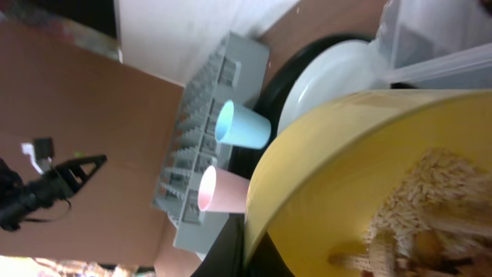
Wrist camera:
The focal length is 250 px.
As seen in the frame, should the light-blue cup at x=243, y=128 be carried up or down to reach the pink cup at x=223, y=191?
Down
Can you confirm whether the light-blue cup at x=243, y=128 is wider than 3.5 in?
No
